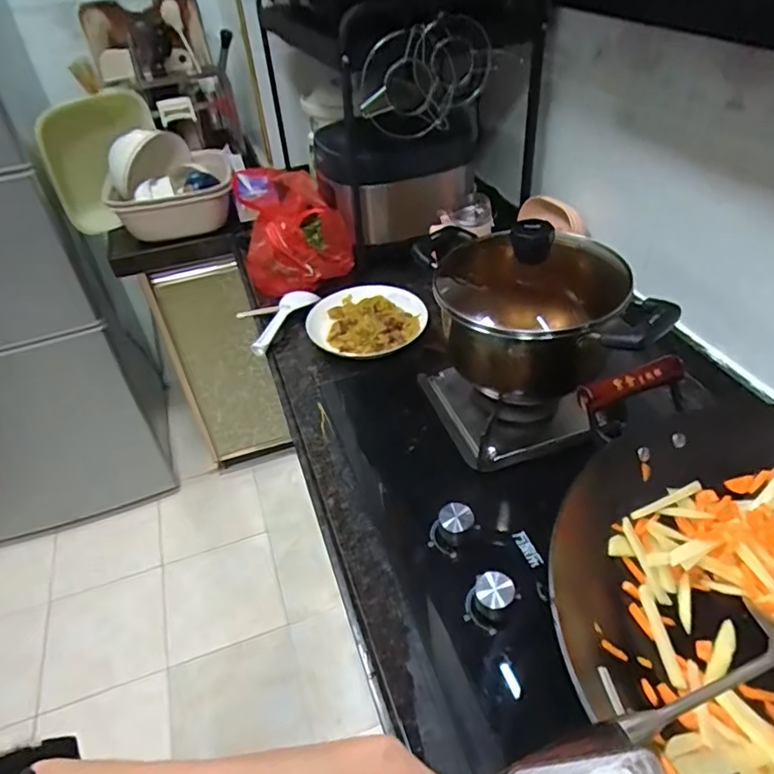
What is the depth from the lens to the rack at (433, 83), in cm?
84.6
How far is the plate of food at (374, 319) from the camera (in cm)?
90.9
